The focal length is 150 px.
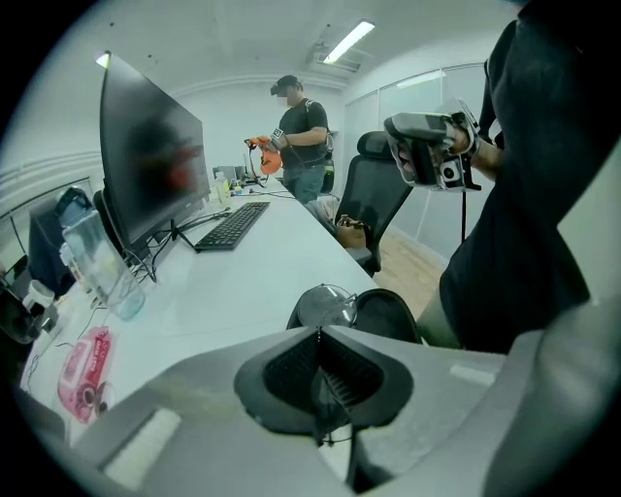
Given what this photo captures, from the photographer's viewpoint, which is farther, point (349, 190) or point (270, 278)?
point (349, 190)

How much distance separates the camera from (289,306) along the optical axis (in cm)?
22.1

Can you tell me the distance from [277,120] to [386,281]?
11.088 ft

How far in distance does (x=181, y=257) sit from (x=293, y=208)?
0.470m

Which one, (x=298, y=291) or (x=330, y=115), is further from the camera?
(x=330, y=115)

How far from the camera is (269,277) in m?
0.276

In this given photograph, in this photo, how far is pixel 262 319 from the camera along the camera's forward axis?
200mm

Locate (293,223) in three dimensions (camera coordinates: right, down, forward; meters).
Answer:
(-0.073, -0.093, 0.493)

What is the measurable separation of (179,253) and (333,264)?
0.430 meters

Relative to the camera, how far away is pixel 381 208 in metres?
0.648

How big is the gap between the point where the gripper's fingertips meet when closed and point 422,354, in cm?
7.3

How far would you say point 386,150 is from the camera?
0.587 m

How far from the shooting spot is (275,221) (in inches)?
20.12

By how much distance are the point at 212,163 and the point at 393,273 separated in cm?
356.8

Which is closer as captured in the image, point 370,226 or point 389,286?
point 370,226

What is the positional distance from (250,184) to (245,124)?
192.0 cm

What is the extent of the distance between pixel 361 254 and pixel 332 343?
502 mm

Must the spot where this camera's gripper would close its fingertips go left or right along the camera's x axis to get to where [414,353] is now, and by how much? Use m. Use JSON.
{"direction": "right", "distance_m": 0.041}

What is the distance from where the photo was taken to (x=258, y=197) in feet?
2.760

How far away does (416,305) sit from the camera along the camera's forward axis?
997 mm

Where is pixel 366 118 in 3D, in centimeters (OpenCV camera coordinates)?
(88.7, -228.3, 194.0)

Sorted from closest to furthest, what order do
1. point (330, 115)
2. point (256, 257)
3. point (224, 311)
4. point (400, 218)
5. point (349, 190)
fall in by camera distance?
point (224, 311), point (256, 257), point (349, 190), point (400, 218), point (330, 115)

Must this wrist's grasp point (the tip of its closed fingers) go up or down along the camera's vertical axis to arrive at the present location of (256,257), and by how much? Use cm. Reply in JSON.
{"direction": "up", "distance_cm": 3.7}

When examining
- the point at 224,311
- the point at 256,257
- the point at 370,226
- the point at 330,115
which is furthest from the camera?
the point at 330,115

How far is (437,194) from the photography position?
4.318 ft

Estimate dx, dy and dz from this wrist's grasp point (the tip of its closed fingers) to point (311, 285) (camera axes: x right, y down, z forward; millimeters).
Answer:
(-13, 9, 147)

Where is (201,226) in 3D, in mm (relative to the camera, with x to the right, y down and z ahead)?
(-448, -96, 489)
